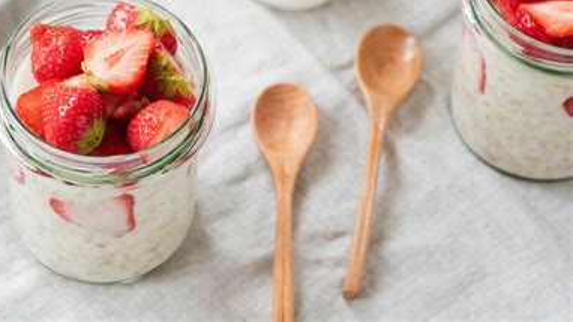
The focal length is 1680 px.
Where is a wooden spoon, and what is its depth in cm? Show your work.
Location: (383, 99)
Endpoints: (350, 297), (395, 27)
Apparent span = √((395 − 350)² + (297 − 27)²) = 274 px
Actual span ≈ 12.6 cm
Depth = focal length × actual span ÷ apparent span = 1680 × 12.6 ÷ 274 = 77.3 cm
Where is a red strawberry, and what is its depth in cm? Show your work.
Location: (99, 214)
Endpoints: (50, 205), (134, 217)
Apparent span = √((134 − 50)² + (217 − 205)²) = 85 px
Actual span ≈ 3.4 cm
Depth = focal length × actual span ÷ apparent span = 1680 × 3.4 ÷ 85 = 67.2 cm
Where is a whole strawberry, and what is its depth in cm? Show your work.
Location: (74, 116)
Endpoints: (66, 80), (81, 153)
Apparent span = √((81 − 66)² + (153 − 80)²) = 75 px
Actual span ≈ 2.8 cm
Depth = focal length × actual span ÷ apparent span = 1680 × 2.8 ÷ 75 = 62.7 cm
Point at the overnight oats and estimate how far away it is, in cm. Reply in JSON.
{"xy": [102, 134], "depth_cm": 63.4}
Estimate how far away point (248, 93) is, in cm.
77.9
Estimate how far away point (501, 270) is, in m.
0.735
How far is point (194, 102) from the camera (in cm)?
66.2
